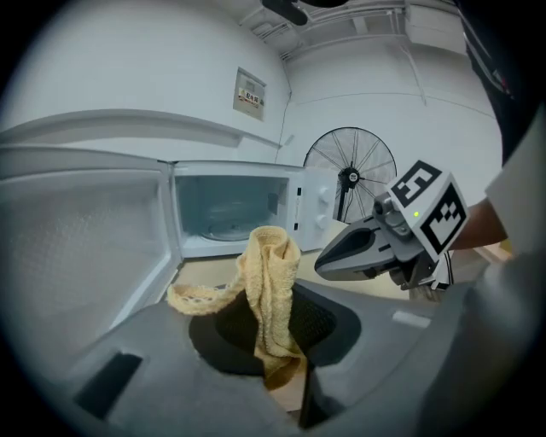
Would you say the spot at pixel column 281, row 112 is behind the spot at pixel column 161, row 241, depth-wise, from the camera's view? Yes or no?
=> yes
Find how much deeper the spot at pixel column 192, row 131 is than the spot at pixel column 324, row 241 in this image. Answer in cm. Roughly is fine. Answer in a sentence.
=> How much farther the spot at pixel column 192, row 131 is than the spot at pixel column 324, row 241 from the camera: 50 cm.
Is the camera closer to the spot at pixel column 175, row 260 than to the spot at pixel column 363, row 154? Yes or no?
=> yes
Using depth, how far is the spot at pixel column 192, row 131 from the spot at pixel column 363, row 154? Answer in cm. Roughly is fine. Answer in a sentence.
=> The distance of the spot at pixel column 192, row 131 from the spot at pixel column 363, row 154 is about 141 cm.
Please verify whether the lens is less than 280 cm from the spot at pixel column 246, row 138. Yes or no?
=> yes
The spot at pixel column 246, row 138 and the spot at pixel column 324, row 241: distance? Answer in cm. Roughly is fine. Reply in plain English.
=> Straight-line distance, the spot at pixel column 246, row 138 to the spot at pixel column 324, row 241: 137 cm.
